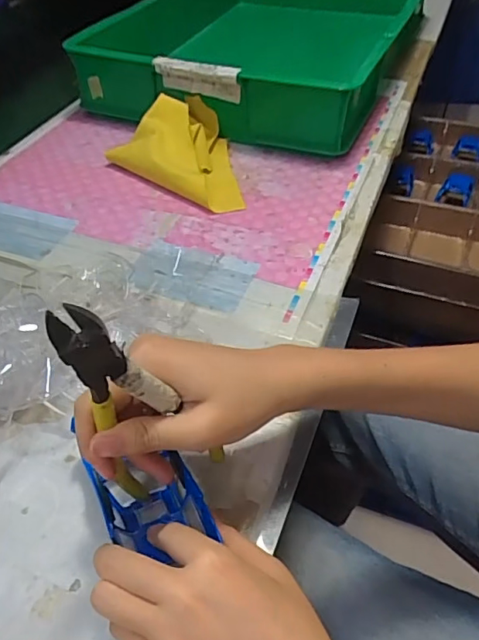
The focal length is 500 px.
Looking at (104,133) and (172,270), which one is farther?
(104,133)

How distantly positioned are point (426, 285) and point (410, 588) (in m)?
0.41

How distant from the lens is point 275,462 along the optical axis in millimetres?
317

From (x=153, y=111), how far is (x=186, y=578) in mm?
521

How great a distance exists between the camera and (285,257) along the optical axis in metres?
0.47

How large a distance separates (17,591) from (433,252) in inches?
30.92

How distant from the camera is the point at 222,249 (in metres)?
0.47

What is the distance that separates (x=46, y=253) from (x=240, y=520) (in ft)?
1.01

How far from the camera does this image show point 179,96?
0.60m

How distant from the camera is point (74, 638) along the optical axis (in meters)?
0.24

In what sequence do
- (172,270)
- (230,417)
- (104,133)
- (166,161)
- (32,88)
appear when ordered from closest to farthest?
(230,417)
(172,270)
(166,161)
(104,133)
(32,88)

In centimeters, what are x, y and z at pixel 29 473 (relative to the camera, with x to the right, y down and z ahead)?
(-13.5, 9.8, 30.5)

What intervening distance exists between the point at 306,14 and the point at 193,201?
2.165 ft

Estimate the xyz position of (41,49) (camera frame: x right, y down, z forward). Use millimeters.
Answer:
(-408, -548, 1079)

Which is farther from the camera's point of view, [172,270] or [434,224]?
[434,224]

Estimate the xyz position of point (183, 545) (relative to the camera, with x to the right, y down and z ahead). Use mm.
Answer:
(-26, 106, 224)

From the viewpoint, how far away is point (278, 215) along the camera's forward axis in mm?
519

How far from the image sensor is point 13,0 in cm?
114.2

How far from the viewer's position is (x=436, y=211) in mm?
812

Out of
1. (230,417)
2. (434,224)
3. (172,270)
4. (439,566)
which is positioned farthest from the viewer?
(439,566)

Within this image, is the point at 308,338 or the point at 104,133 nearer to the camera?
the point at 308,338

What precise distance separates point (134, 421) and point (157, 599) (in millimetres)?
78

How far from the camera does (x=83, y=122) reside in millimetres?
657
